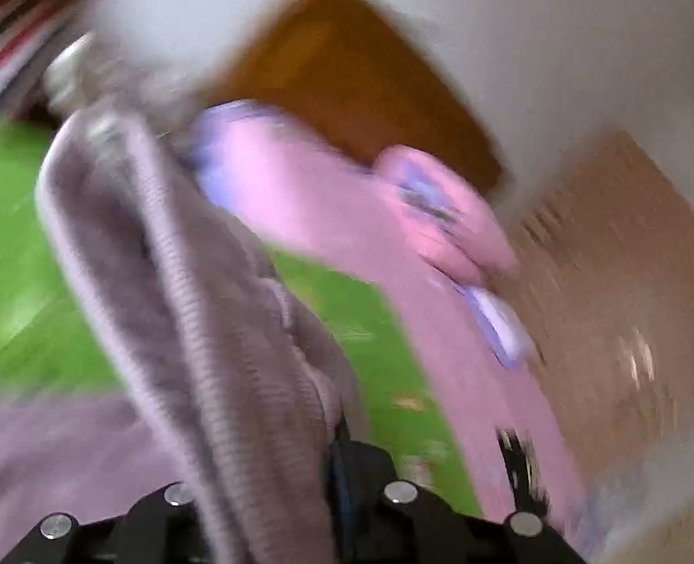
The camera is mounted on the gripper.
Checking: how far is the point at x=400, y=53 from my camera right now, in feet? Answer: 5.0 ft.
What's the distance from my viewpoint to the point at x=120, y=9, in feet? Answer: 3.5 ft.
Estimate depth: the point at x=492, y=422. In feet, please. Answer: 3.7 ft.
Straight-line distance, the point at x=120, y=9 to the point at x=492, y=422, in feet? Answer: 6.0 ft.
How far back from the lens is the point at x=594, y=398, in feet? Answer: 7.7 ft.
